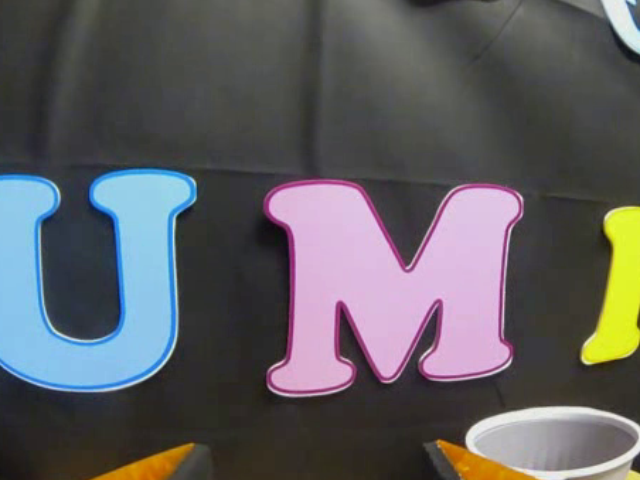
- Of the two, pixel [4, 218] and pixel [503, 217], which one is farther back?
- Pixel [503, 217].
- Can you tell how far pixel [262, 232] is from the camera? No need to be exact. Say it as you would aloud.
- Thirty-seven centimetres.
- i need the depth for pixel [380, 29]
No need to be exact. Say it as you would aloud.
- Thirty-seven centimetres.
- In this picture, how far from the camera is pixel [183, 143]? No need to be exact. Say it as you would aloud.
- Thirty-five centimetres.
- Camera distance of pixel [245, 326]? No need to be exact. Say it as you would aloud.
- Thirty-seven centimetres.
